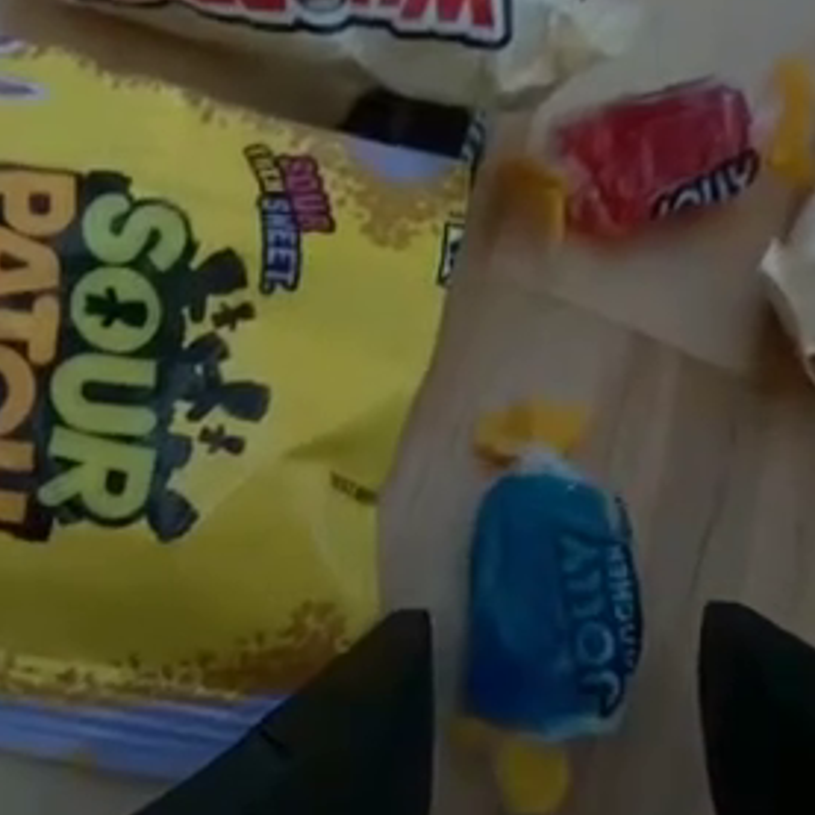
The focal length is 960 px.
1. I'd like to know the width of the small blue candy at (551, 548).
20 mm
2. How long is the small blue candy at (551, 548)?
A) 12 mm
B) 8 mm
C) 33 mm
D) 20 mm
C
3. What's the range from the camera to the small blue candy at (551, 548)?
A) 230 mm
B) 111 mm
B
